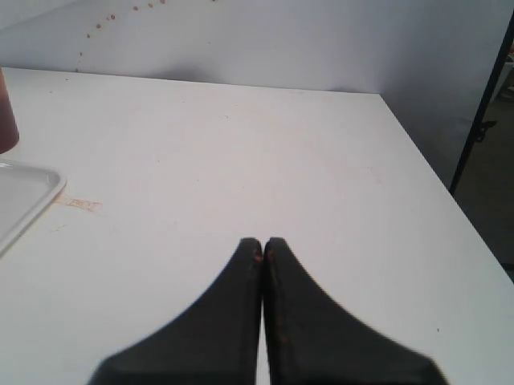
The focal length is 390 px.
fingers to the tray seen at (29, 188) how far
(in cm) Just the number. 37.4
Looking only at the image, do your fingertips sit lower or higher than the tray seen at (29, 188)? lower
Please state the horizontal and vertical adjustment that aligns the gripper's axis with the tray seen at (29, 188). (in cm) left by 23.1, then down by 8.0
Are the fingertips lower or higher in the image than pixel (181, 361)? higher
